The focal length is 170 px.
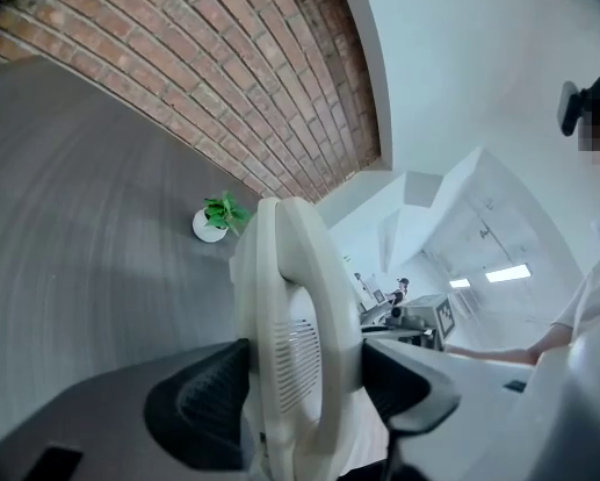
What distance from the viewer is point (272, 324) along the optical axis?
0.10m

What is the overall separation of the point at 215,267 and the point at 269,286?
21.7 centimetres

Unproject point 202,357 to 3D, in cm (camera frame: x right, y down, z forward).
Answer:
(-5.0, 5.8, 7.1)

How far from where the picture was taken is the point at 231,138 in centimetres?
55.3

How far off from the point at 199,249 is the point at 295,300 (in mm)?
237

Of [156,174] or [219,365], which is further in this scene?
[156,174]

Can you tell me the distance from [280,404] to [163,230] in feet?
0.89

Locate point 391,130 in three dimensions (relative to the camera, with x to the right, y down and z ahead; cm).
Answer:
(40.3, -49.6, 66.9)

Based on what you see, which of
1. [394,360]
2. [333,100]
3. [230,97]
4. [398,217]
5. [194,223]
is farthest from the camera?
[398,217]

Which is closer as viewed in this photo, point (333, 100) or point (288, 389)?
point (288, 389)

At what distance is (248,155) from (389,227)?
1.78 metres

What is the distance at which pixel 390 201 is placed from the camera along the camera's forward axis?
1.08m

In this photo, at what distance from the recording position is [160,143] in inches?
13.87

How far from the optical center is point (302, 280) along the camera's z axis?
4.05 inches

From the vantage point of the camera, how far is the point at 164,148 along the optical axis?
1.165ft

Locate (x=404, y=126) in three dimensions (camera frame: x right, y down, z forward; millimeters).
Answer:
(474, -535, 667)

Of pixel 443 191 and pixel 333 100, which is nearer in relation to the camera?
pixel 333 100

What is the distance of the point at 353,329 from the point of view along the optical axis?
0.09 metres

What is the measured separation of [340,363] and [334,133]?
2.830 feet

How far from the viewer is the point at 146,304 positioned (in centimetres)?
14.7

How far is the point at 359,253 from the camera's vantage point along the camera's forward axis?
2.39 metres

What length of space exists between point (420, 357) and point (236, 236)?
40.7cm

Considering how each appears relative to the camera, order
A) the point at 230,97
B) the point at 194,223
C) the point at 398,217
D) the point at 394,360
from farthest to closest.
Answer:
the point at 398,217 → the point at 230,97 → the point at 194,223 → the point at 394,360
